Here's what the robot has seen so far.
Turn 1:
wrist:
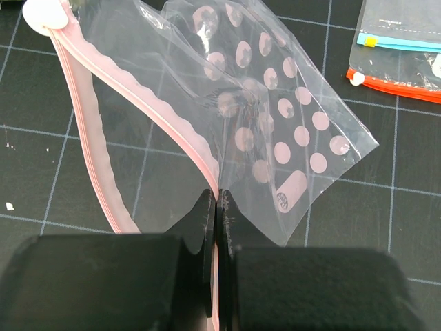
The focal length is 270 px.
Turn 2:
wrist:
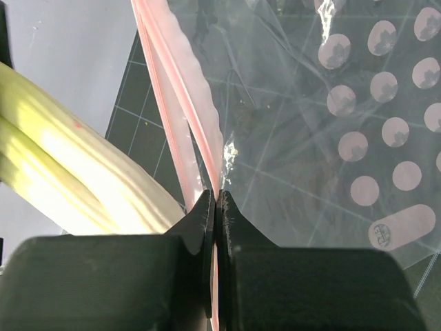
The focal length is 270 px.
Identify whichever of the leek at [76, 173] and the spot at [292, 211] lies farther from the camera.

the spot at [292, 211]

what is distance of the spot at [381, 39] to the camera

29.0 cm

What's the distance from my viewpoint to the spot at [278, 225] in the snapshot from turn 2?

34.2 cm

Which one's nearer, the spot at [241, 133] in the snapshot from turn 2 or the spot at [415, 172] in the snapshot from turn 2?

the spot at [415, 172] in the snapshot from turn 2

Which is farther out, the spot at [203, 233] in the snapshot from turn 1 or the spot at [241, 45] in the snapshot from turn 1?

the spot at [241, 45] in the snapshot from turn 1

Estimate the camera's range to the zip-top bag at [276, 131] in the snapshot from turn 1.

35.4 cm

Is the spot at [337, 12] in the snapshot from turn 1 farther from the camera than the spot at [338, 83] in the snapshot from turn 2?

yes

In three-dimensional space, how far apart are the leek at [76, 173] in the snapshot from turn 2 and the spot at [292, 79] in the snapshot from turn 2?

27.1 cm

